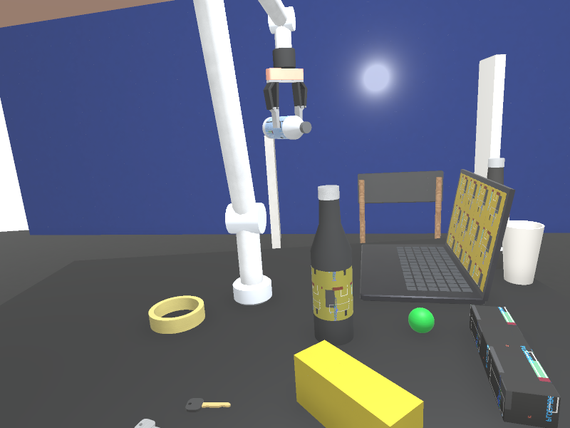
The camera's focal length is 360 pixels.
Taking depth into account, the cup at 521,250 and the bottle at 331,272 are 41 cm apart.
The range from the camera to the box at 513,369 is 40 cm.
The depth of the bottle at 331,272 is 51 cm.
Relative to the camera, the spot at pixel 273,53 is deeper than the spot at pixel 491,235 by 34 cm.
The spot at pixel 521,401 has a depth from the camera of 37 cm.
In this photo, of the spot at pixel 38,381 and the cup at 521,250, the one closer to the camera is the spot at pixel 38,381.
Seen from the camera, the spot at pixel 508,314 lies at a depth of 52 cm.
